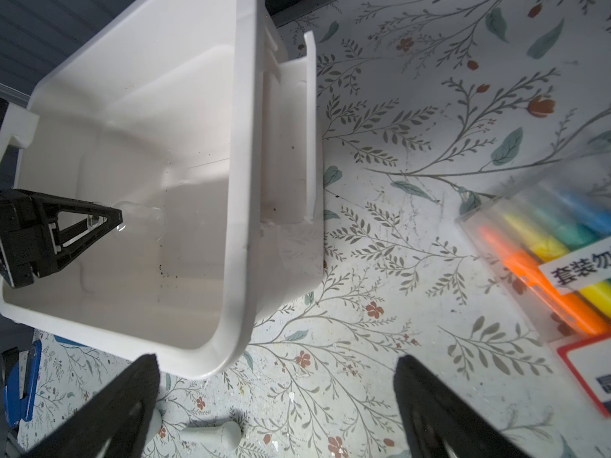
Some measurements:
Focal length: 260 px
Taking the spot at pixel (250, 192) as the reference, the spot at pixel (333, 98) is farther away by 0.17 m.
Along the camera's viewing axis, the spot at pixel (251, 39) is 0.13 m out.
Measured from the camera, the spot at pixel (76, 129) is 0.30 m away.
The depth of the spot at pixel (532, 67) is 0.23 m.
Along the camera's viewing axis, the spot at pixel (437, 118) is 0.25 m out.
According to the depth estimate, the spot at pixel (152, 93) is 0.26 m from the camera.
